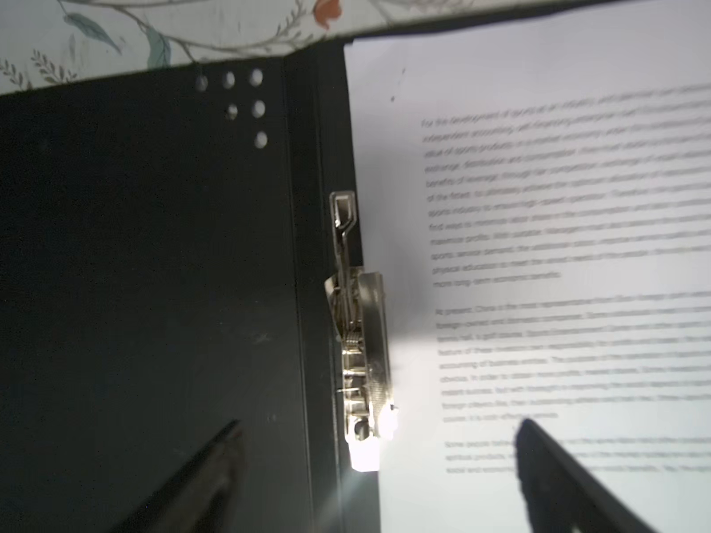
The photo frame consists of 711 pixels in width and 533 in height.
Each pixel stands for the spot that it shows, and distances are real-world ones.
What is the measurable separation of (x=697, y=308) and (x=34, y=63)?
0.373 m

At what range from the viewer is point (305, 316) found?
0.165 m

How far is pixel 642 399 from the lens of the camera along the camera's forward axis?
130 millimetres

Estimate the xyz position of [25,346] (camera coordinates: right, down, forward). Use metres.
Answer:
(-0.201, 0.046, 0.201)

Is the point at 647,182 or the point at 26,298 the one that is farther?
the point at 26,298

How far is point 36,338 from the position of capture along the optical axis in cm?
19.9

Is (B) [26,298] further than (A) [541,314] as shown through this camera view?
Yes

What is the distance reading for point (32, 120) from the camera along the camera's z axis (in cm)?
19.3

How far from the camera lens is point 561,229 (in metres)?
0.134

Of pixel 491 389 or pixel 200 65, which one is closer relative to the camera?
pixel 491 389

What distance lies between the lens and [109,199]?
18.6 cm

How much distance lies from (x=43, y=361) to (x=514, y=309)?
0.275 meters

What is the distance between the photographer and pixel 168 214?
7.03 inches

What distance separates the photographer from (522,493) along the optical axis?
3.36 inches

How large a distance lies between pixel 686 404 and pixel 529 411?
0.227 ft

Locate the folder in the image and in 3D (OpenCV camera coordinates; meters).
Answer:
(114, 276), at (-0.140, 0.006, 0.187)

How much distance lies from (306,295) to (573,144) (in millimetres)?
147

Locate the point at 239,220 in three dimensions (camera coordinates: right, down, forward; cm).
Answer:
(-6.3, -2.3, 17.0)
